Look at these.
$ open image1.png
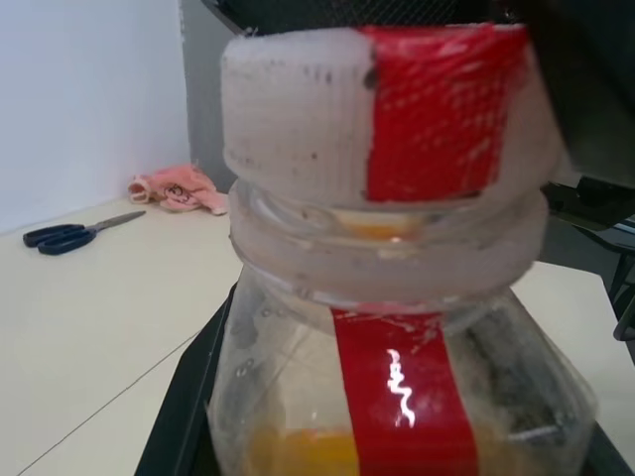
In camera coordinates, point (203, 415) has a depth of 0.06 m.
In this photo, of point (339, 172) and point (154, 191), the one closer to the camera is point (339, 172).
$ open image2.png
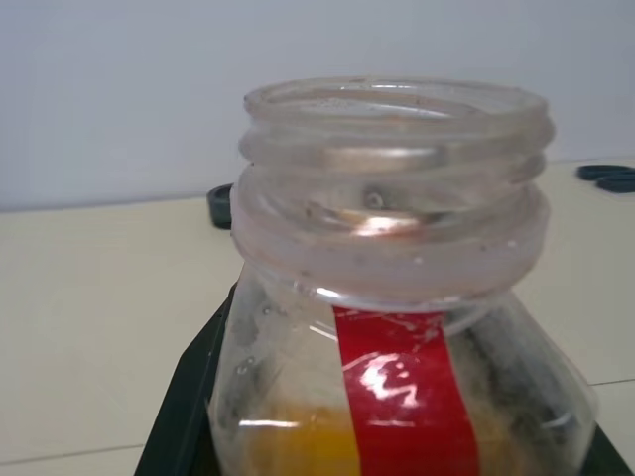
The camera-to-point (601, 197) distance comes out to 0.49 m.
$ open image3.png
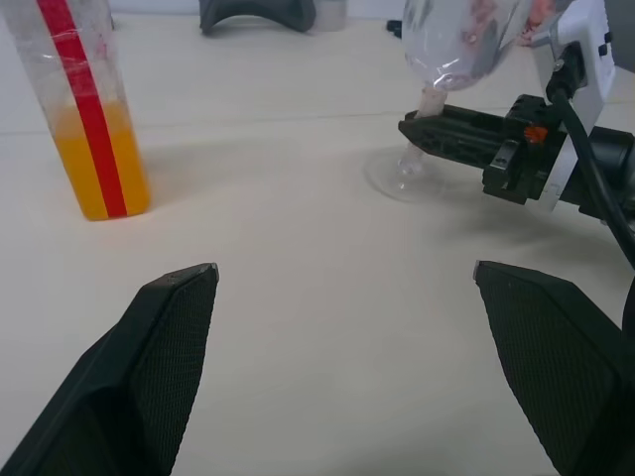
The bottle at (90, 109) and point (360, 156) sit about 0.21 m from each other.
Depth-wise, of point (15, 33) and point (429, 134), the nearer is point (15, 33).
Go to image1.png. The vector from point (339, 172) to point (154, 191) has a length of 0.68 m.
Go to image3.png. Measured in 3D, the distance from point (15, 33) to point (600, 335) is 0.24 m.
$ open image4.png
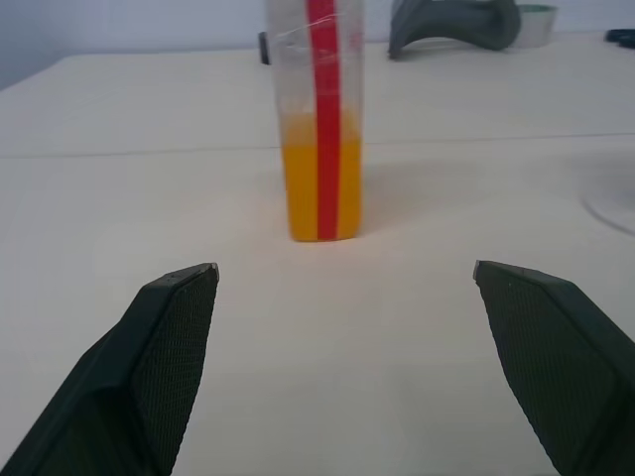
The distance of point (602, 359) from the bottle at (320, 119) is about 0.15 m.
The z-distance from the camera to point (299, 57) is 0.17 m.
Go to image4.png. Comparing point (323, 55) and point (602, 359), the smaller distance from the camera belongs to point (602, 359).
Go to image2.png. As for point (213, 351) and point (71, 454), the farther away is point (71, 454).
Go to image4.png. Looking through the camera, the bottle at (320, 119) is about 0.18 m away.
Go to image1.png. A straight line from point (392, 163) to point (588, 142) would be 0.03 m long.
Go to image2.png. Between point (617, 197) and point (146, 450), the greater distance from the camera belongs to point (617, 197).
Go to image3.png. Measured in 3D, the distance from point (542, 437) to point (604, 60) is 0.20 m.
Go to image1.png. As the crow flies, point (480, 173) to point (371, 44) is 0.03 m.
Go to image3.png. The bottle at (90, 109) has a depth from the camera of 0.21 m.
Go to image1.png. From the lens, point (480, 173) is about 0.07 m away.
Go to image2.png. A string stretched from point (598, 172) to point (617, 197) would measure 0.05 m.
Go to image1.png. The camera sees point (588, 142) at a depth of 0.06 m.
